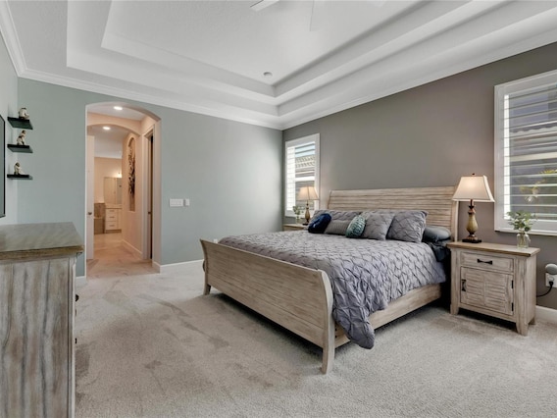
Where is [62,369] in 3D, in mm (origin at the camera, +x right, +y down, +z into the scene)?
(-882, 655, 1191)

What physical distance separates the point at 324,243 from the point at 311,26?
2.02m

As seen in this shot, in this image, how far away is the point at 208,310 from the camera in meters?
2.94

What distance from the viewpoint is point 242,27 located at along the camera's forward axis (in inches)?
120

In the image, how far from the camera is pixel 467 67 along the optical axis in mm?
3214

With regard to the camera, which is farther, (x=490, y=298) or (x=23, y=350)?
(x=490, y=298)

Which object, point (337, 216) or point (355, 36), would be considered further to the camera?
point (337, 216)

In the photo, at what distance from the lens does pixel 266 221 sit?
5783 millimetres

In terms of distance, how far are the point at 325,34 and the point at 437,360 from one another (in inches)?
128

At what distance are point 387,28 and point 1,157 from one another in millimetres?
3538

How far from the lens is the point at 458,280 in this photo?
282 centimetres

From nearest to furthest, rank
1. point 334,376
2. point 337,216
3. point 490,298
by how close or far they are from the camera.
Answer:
1. point 334,376
2. point 490,298
3. point 337,216

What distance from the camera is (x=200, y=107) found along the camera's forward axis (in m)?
4.79

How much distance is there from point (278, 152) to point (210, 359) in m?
4.49

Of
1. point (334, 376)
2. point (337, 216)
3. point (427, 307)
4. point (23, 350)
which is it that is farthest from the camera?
point (337, 216)

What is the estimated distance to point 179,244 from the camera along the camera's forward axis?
4.69 meters

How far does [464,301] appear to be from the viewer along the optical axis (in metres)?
2.79

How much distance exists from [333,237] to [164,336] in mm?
1988

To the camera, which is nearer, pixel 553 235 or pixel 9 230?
pixel 9 230

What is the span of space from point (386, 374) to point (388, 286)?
0.65 m

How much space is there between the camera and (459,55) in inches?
121

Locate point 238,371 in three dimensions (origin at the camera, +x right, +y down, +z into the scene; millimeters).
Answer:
(-258, 1057, 1891)

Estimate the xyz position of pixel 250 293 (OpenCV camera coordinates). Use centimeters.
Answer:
(-26, 79, 269)
